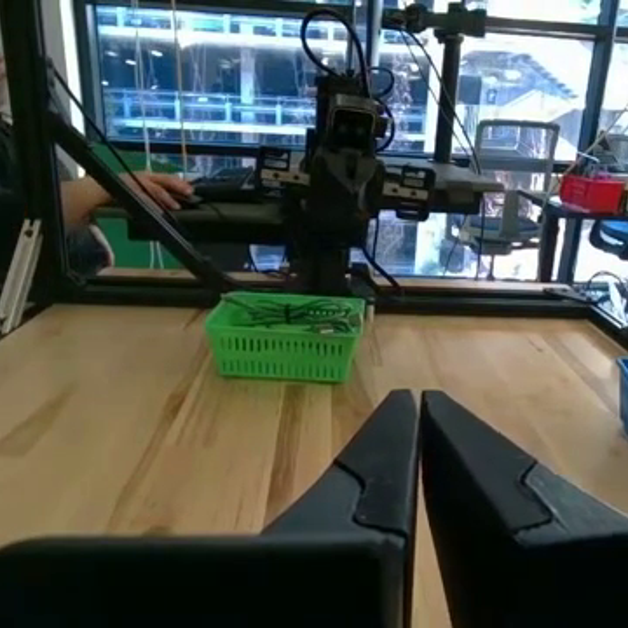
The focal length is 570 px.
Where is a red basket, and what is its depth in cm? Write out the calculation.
Pixel: (593, 194)
Endpoints: (560, 191), (622, 198)
Size in the image = √((622 - 560)² + (198 - 191)²) = 62 px
Physical size ≈ 26.2 cm
Depth = focal length · physical size / size in the image = 570 · 26.2 / 62 = 240.9 cm
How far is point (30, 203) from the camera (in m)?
0.685
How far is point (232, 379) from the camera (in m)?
0.557
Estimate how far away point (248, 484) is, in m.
0.402
